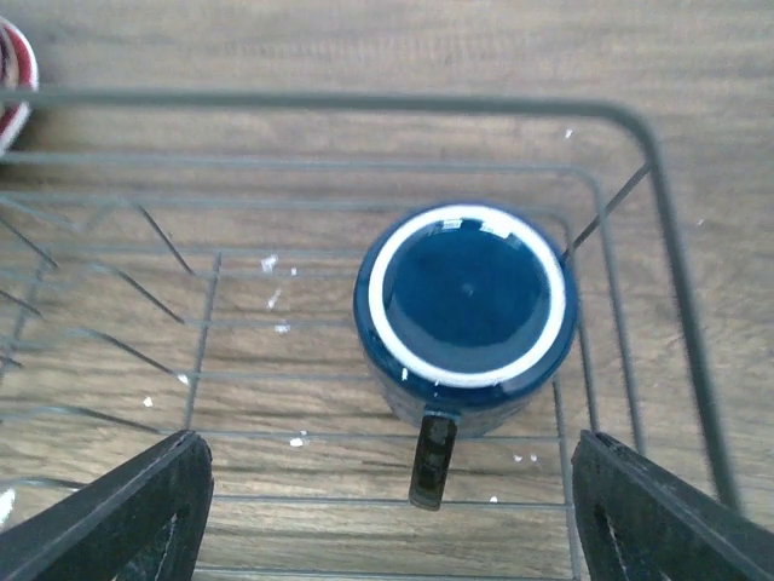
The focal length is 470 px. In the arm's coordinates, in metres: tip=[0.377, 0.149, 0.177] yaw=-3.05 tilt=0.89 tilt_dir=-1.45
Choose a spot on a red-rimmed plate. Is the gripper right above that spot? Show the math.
Red-rimmed plate: pixel (19, 42)
Spot straight below the gripper: (402, 497)
Error right in the picture ≈ -0.282 m
Error up in the picture ≈ 0.307 m
Picture right, in the arm's axes = (cos(yaw), sin(yaw)) = (cos(-3.05), sin(-3.05)) = (-0.996, -0.091)
Picture up, in the arm's axes = (-sin(yaw), cos(yaw)) = (0.091, -0.996)
Move = error right * picture right + error up * picture up = -0.282 * (-0.996, -0.091) + 0.307 * (0.091, -0.996) = (0.309, -0.280) m
Target = tip + move = (0.377, 0.149) + (0.309, -0.280) = (0.686, -0.131) m
Distance to move = sqrt(0.309^2 + (-0.280)^2) = 0.417 m
Lined up (within 0.02 m)? 0.417 >= 0.02, so no
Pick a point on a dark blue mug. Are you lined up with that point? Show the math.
Dark blue mug: pixel (466, 297)
Spot straight below the gripper: (402, 497)
Error right in the picture ≈ 0.025 m
Error up in the picture ≈ 0.063 m
Picture right, in the arm's axes = (cos(yaw), sin(yaw)) = (cos(-3.05), sin(-3.05)) = (-0.996, -0.091)
Picture up, in the arm's axes = (-sin(yaw), cos(yaw)) = (0.091, -0.996)
Move = error right * picture right + error up * picture up = 0.025 * (-0.996, -0.091) + 0.063 * (0.091, -0.996) = (-0.019, -0.065) m
Target = tip + move = (0.377, 0.149) + (-0.019, -0.065) = (0.358, 0.084) m
Distance to move = sqrt((-0.019)^2 + (-0.065)^2) = 0.068 m
Lined up (within 0.02 m)? 0.068 >= 0.02, so no
